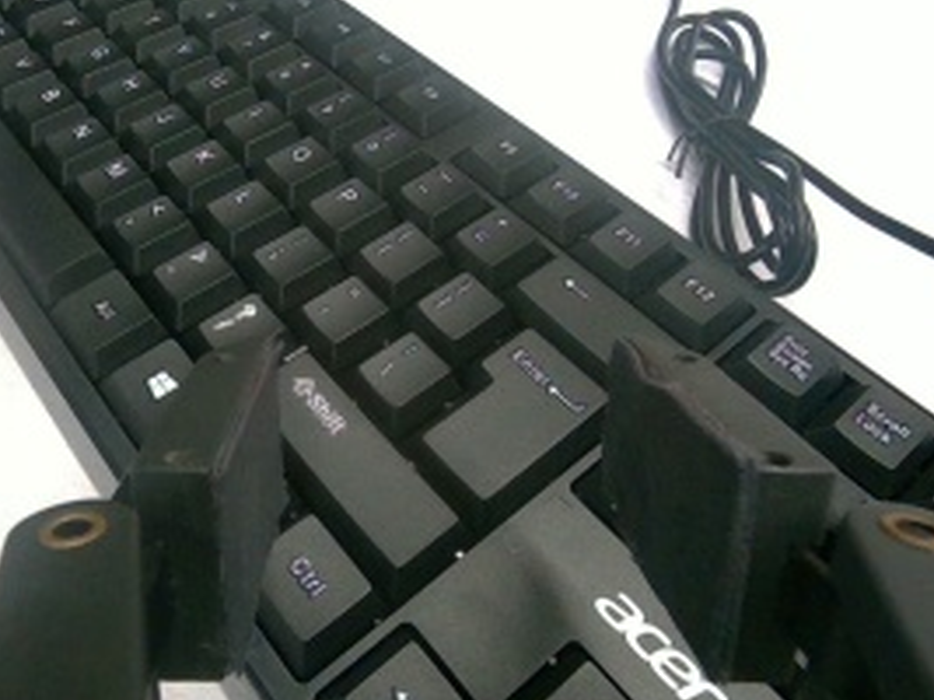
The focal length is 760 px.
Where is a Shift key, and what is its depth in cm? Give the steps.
Location: (379, 505)
Opposite edges: (314, 510), (387, 444)
Size in pixels = sqrt((387 - 314)^2 + (510 - 444)^2) = 98 px
True size ≈ 1.7 cm
Distance = focal length * true size / size in pixels = 760 * 1.7 / 98 = 13.2 cm
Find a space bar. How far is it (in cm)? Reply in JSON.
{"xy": [50, 246], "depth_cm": 16.9}
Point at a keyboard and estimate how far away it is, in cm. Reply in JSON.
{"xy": [215, 169], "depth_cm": 18.1}
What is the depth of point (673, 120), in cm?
22.9
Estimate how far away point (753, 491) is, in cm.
6.9
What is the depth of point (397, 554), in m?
0.126
